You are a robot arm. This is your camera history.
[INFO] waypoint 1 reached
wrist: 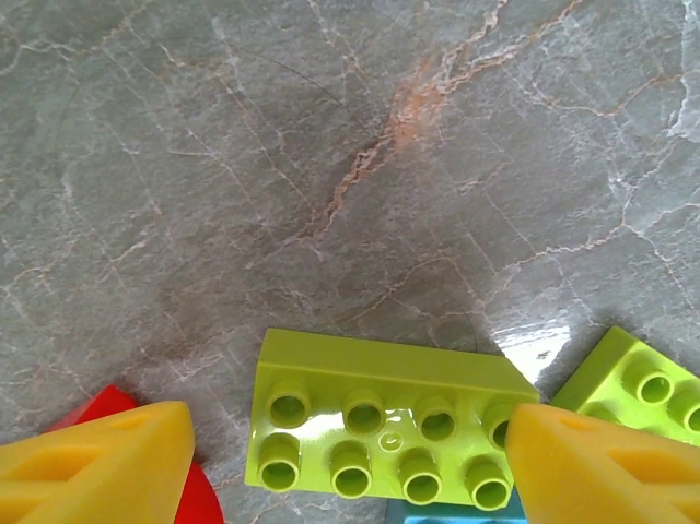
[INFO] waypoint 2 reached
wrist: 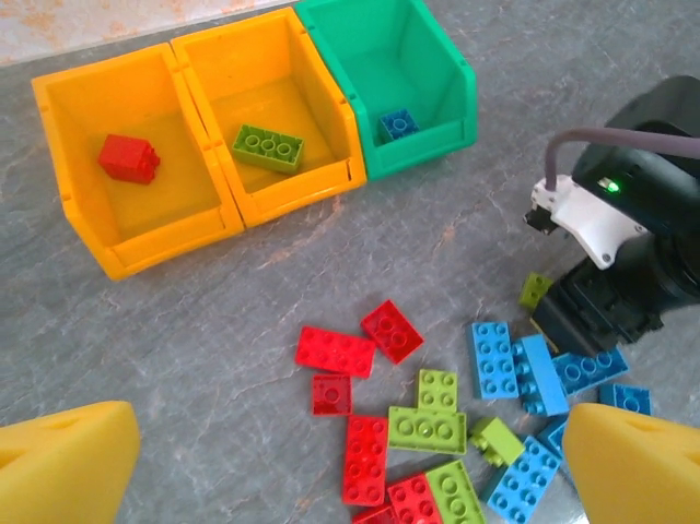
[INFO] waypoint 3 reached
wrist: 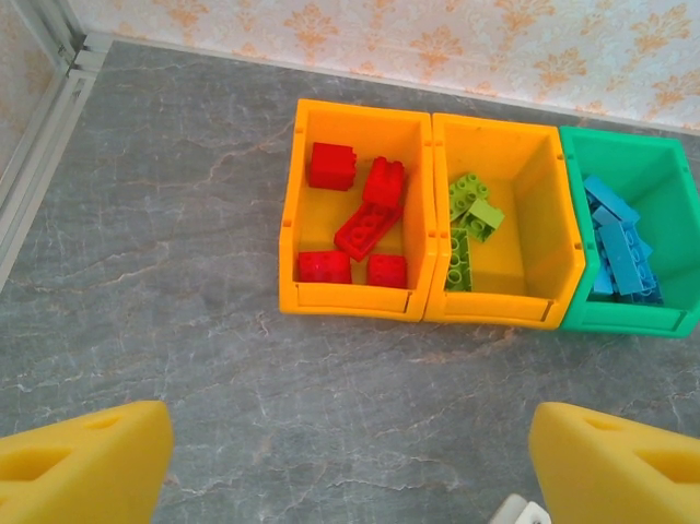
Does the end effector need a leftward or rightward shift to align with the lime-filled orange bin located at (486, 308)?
right
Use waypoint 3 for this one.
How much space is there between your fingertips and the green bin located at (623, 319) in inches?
14.4
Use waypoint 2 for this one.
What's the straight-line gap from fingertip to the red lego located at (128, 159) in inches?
15.1
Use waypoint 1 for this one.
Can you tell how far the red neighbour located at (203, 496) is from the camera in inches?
4.3
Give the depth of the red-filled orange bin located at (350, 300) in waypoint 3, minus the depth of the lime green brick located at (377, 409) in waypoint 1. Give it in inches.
10.1
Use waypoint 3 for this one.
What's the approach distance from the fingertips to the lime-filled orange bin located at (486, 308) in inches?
9.5
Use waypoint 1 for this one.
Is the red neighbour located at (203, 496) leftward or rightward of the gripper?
left
